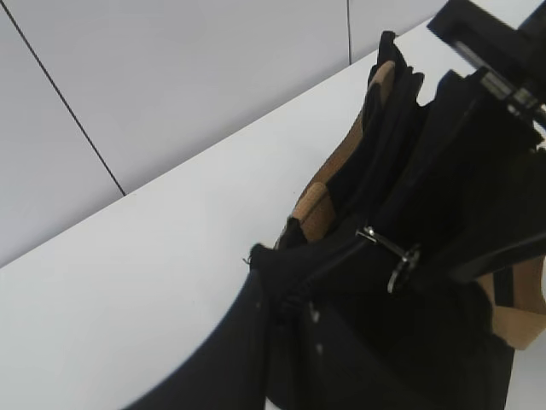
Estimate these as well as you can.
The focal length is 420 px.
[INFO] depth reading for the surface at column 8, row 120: 15.1 inches
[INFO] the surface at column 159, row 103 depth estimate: 18.3 inches
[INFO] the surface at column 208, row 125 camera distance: 20.6 inches
